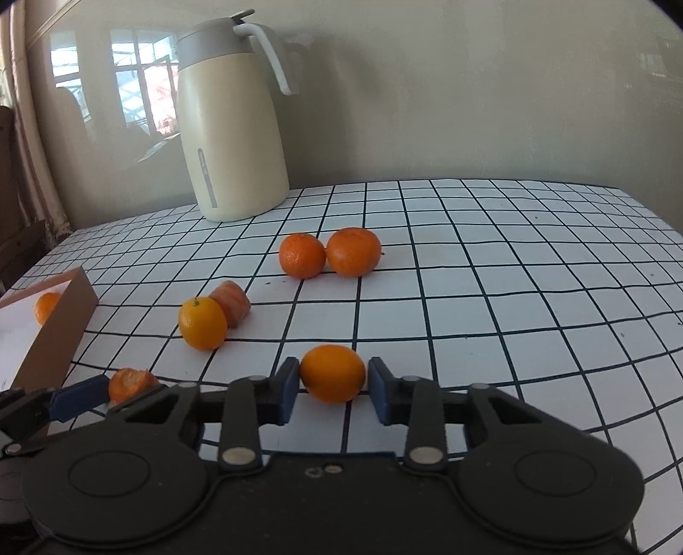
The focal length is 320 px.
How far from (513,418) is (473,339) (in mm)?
120

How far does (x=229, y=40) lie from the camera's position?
0.918 ft

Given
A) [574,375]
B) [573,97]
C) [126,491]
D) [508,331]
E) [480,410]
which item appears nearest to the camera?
[126,491]

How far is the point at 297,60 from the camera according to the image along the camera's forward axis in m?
0.389

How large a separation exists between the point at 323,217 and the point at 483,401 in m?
0.317

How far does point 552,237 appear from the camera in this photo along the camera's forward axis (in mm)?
273

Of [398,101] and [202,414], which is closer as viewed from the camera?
[202,414]

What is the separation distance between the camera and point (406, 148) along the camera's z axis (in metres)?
0.451

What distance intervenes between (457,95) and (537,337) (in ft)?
1.286

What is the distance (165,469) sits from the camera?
47 mm

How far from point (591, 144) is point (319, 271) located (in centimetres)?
53.1

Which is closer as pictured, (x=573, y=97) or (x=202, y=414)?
(x=202, y=414)

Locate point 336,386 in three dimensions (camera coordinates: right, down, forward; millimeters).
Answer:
(1, 42, 135)

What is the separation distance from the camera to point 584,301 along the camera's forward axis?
0.193m

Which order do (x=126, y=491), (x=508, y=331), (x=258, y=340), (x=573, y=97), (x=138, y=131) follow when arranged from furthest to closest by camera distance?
(x=138, y=131)
(x=573, y=97)
(x=258, y=340)
(x=508, y=331)
(x=126, y=491)

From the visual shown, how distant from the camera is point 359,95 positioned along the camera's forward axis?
413mm

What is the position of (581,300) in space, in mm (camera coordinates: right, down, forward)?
(191, 8, 194)

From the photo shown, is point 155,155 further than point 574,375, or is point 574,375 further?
point 155,155

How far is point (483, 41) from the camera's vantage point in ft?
1.083

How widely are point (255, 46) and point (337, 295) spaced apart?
366mm

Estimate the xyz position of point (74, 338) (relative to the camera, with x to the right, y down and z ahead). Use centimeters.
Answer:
(-24.4, 4.5, 22.2)

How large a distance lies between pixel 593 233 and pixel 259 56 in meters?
0.479

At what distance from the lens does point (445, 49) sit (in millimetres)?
351
